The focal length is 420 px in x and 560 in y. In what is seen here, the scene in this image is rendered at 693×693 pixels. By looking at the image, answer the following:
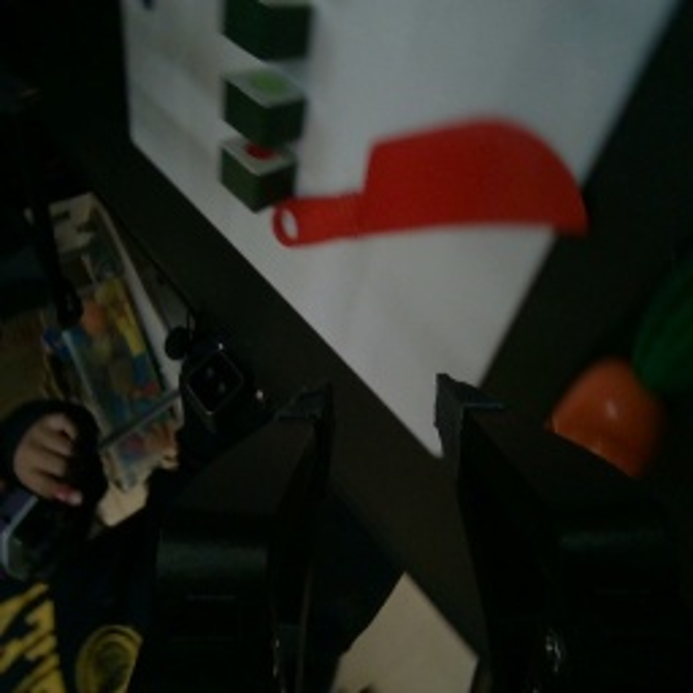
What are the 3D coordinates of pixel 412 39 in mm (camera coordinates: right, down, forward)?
(30, -109, 199)

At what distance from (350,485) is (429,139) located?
0.758 ft

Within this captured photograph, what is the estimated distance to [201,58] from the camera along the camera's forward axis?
11.87 inches

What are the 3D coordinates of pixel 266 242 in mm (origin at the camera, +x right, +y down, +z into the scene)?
(-64, -61, 327)

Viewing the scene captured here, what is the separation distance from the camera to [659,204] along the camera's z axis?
16.2cm

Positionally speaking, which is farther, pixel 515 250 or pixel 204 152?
pixel 204 152

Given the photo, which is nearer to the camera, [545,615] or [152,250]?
[545,615]

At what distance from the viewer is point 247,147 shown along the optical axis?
0.847 feet

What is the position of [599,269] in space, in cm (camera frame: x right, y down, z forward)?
(11.1, -2.6, 18.6)

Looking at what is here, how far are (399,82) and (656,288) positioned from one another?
0.446ft

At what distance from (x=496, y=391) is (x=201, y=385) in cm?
30.0

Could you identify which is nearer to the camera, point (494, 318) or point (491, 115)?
point (491, 115)

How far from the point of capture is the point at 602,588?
0.230 ft

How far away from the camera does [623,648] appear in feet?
0.21

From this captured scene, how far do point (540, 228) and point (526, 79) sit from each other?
0.05 m

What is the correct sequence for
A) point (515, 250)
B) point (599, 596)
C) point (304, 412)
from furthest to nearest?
point (515, 250) > point (304, 412) > point (599, 596)

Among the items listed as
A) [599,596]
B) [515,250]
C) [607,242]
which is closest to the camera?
[599,596]

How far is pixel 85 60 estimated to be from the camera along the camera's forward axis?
0.42m

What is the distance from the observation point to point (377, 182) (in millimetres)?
241

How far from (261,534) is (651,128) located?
174mm

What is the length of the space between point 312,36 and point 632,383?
0.683 feet

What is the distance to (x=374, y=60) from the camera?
215 mm

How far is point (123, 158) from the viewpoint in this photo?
43.5 cm
